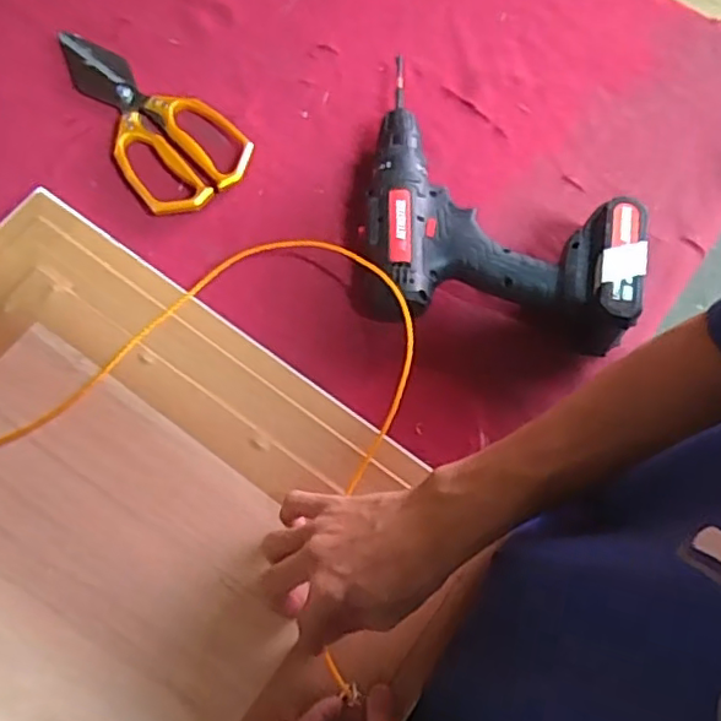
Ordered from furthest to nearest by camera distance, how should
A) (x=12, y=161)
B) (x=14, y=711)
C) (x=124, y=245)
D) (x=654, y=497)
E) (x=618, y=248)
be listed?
(x=12, y=161) > (x=124, y=245) > (x=618, y=248) > (x=14, y=711) > (x=654, y=497)

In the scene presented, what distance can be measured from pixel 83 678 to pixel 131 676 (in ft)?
0.099

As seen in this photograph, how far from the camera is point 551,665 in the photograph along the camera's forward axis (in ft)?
0.960

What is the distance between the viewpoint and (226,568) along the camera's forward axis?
472 mm

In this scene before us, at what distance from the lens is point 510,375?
0.546m

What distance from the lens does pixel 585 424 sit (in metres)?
0.378

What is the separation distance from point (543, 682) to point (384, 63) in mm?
552

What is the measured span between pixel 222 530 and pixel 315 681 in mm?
117

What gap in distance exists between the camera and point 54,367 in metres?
0.514

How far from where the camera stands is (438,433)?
1.731 ft

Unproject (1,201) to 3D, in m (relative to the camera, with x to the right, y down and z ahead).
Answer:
(-0.314, -0.139, 0.605)

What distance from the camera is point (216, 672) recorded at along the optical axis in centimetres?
45.3

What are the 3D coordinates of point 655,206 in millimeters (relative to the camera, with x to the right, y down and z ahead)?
(255, -133, 597)

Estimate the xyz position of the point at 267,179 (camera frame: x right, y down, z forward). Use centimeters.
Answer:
(-8.0, -15.6, 59.5)

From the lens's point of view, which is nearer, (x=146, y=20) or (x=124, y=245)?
(x=124, y=245)

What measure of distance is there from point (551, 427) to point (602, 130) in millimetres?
366

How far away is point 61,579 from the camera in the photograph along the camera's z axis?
0.463 meters

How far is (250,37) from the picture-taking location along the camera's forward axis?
64.4 cm

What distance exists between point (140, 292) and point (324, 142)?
0.210m

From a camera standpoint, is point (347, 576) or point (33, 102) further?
point (33, 102)

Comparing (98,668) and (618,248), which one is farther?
(618,248)

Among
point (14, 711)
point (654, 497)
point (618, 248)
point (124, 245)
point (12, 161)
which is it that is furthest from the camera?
point (12, 161)

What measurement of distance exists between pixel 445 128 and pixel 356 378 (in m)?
0.257
